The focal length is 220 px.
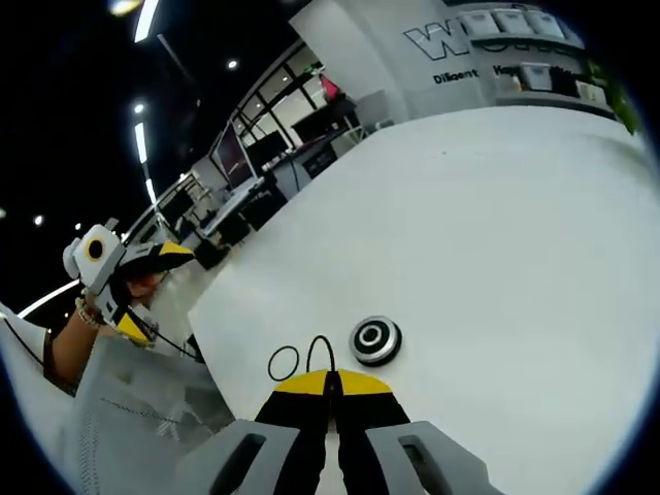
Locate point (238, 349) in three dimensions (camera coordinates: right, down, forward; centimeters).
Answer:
(-13.5, 12.5, 27.5)

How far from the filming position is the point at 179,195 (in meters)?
2.786

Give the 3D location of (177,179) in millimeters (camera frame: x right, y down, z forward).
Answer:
(-3712, -1969, 3996)

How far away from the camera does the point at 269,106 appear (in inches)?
124.80

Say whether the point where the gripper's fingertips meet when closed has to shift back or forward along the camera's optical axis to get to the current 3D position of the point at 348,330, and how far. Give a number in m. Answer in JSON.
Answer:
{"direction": "forward", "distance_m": 0.086}

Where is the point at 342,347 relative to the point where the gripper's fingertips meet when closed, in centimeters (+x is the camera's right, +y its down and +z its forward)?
(0.6, 2.0, 7.4)

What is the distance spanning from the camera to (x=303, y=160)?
2.019 meters

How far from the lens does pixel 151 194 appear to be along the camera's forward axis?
11.795ft

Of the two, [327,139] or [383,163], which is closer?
[383,163]

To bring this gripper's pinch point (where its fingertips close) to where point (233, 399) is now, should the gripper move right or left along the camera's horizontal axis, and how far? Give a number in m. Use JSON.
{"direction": "left", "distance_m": 0.125}

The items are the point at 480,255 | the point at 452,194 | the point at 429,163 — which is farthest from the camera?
the point at 429,163

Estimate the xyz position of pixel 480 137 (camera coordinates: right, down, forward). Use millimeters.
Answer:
(367, -310, 385)

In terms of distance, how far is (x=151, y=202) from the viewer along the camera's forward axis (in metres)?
3.689

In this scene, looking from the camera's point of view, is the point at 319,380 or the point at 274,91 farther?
the point at 274,91

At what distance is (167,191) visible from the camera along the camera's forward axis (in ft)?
12.756

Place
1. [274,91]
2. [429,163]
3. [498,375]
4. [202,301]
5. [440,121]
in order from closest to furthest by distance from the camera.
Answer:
[498,375], [429,163], [202,301], [440,121], [274,91]

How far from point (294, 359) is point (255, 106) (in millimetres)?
4638

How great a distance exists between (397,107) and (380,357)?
2.380 metres

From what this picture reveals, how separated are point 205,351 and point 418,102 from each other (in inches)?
52.37

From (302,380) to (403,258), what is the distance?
195 mm

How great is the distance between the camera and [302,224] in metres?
0.481

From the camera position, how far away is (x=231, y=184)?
2.791 feet

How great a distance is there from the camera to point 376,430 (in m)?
0.050

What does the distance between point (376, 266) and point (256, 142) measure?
2.688 metres

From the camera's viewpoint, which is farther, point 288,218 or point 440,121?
point 440,121

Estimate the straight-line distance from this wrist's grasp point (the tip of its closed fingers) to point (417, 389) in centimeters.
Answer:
6.9

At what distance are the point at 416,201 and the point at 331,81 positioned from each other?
93.58 inches
